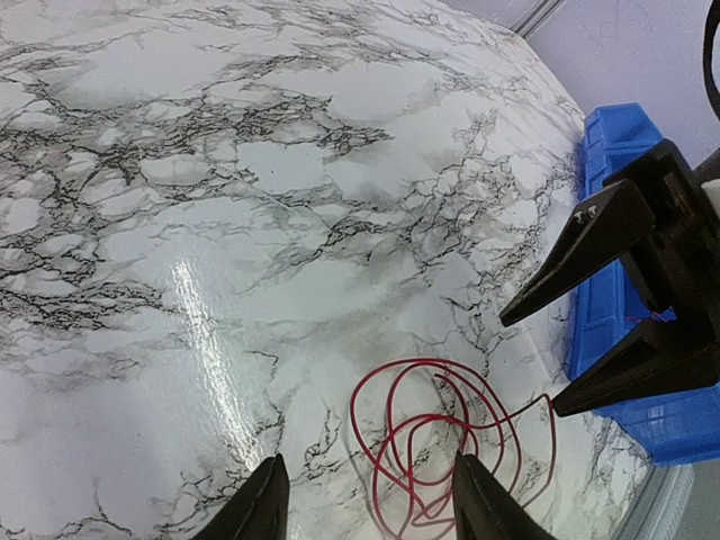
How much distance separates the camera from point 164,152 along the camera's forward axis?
0.188 metres

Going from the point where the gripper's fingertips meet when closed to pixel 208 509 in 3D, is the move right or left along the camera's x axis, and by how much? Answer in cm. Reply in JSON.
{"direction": "left", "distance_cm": 6.8}

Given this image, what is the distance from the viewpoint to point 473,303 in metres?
0.248

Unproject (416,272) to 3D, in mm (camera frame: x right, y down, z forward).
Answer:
(31, -3, 236)

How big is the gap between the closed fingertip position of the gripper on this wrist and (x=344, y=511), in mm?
87

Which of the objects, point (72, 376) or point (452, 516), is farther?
point (452, 516)

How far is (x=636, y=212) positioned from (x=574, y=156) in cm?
42.5

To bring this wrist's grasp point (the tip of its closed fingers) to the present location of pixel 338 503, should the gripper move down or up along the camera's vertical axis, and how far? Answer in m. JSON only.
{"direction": "down", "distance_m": 0.053}

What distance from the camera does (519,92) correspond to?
1.534ft

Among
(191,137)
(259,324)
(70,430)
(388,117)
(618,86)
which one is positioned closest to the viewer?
(70,430)

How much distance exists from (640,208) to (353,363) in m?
0.150

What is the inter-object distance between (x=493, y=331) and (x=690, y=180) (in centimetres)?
16.2

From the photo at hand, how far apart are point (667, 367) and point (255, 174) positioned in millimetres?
232

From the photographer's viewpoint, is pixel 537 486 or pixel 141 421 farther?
pixel 537 486

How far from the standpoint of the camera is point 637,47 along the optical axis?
51.6 cm

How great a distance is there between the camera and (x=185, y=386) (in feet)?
0.490

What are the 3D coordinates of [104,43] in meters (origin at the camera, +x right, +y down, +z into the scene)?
(-0.192, -0.171, 0.194)

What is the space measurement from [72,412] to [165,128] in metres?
0.163

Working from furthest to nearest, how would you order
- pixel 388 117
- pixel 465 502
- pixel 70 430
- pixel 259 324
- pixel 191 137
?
pixel 388 117, pixel 191 137, pixel 259 324, pixel 70 430, pixel 465 502

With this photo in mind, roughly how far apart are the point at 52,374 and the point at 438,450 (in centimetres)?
19.6

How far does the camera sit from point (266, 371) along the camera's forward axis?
0.169 metres

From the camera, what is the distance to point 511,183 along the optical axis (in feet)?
1.109

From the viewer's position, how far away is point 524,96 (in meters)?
0.471

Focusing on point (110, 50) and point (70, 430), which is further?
point (110, 50)

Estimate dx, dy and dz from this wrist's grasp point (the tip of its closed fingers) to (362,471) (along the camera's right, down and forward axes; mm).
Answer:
(-3, 42, 77)

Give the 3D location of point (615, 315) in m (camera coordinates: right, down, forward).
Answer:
(0.185, 0.028, 0.241)

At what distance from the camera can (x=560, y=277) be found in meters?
0.138
